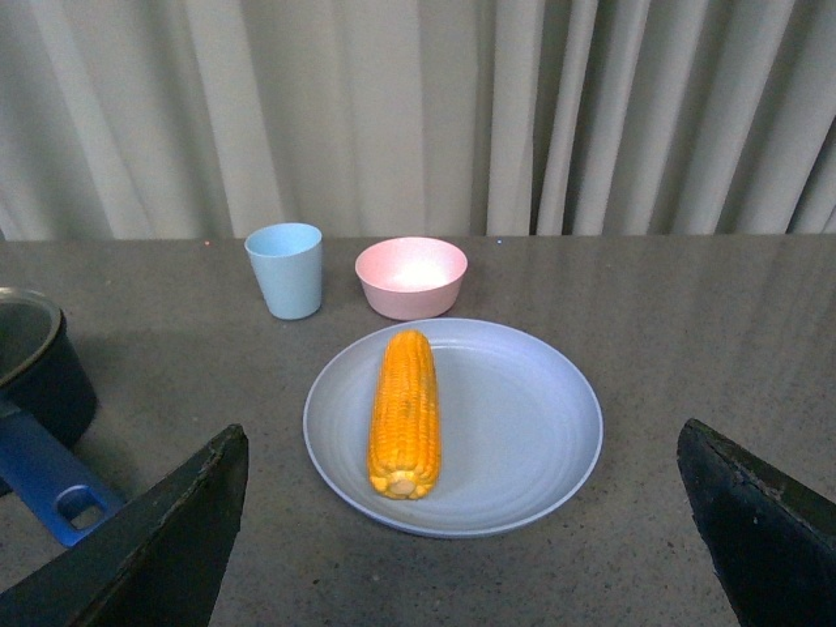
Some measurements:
Query: Dragging both straight at the camera, does the corn reach it before the cup?
A. no
B. yes
Result: B. yes
Query: If this photo were flipped left-to-right, on which side would the cup appear, left or right?
A. right
B. left
Result: A. right
Query: Poking the cup so it moves away from the image's vertical centre line: right or left side?
A. left
B. right
Result: B. right
Query: To bring the camera into contact with one of the corn or the cup, which needs more travel?
A. the cup
B. the corn
Result: A. the cup
